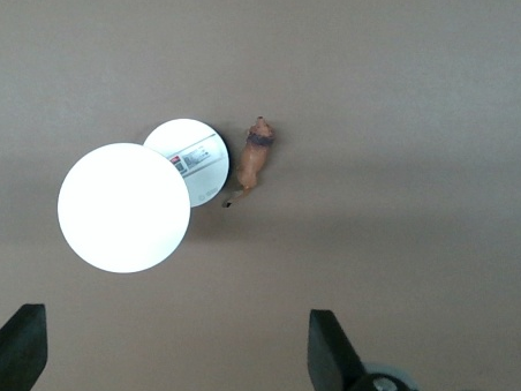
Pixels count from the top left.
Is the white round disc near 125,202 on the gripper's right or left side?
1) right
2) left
2

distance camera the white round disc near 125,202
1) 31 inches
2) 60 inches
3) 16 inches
3

